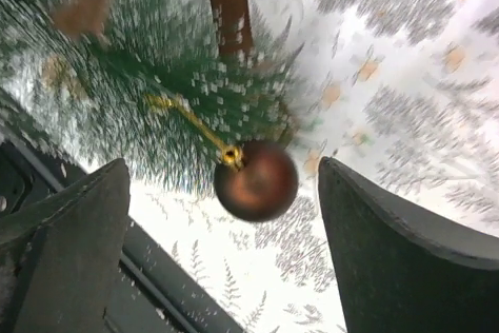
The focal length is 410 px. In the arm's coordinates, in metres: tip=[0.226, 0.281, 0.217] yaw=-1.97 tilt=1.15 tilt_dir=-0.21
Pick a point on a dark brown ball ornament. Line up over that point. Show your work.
Dark brown ball ornament: pixel (258, 192)
Where the gripper would land: (276, 185)
Gap right in the image ≈ -0.009 m
Gap up in the image ≈ -0.003 m
Image right, in the arm's axes = (cos(yaw), sin(yaw)) = (cos(-1.97), sin(-1.97)) = (-0.389, -0.921)
Image up, in the arm's axes = (-sin(yaw), cos(yaw)) = (0.921, -0.389)
Move = gap right * image right + gap up * image up = -0.009 * (-0.389, -0.921) + (-0.003) * (0.921, -0.389) = (0.001, 0.009) m
Target = tip + move = (0.226, 0.281) + (0.001, 0.009) = (0.227, 0.290) m
Distance to move = sqrt(0.001^2 + 0.009^2) = 0.009 m
Lined up before moving (within 0.02 m)? 0.009 < 0.02, so yes
